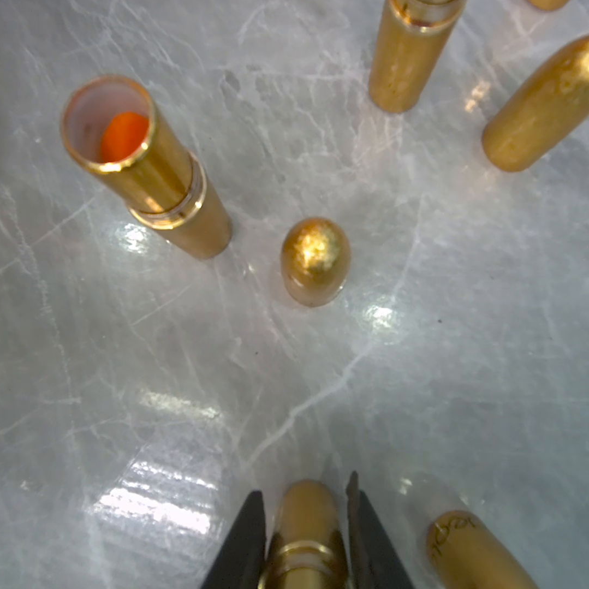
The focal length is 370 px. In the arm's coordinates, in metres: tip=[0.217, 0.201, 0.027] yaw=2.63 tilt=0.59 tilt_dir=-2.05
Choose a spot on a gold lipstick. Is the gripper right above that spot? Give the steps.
Gold lipstick: at (308, 525)
Spot straight below the gripper: (309, 511)
Error right in the image ≈ 0.000 m
Error up in the image ≈ 0.001 m
Image right, in the arm's axes = (cos(yaw), sin(yaw)) = (cos(2.63), sin(2.63)) = (-0.872, 0.490)
Image up, in the arm's axes = (-sin(yaw), cos(yaw)) = (-0.490, -0.872)
Move = error right × image right + error up × image up = 0.000 × (-0.872, 0.490) + 0.001 × (-0.490, -0.872) = (0.000, -0.001) m
New position = tip + move = (0.217, 0.201) + (0.000, -0.001) = (0.217, 0.200) m
Length of the move = √(0.000² + (-0.001)²) = 0.001 m
Lined up (within 0.02 m)? 0.001 < 0.02, so yes
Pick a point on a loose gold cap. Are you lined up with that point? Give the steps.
Loose gold cap: at (486, 572)
Spot straight below the gripper: (309, 511)
Error right in the image ≈ 0.043 m
Error up in the image ≈ -0.010 m
Image right, in the arm's axes = (cos(yaw), sin(yaw)) = (cos(2.63), sin(2.63)) = (-0.872, 0.490)
Image up, in the arm's axes = (-sin(yaw), cos(yaw)) = (-0.490, -0.872)
Move = error right × image right + error up × image up = 0.043 × (-0.872, 0.490) + (-0.010) × (-0.490, -0.872) = (-0.033, 0.030) m
New position = tip + move = (0.217, 0.201) + (-0.033, 0.030) = (0.184, 0.231) m
Length of the move = √((-0.033)² + 0.030²) = 0.045 m
Lined up (within 0.02 m)? 0.045 ≥ 0.02, so no
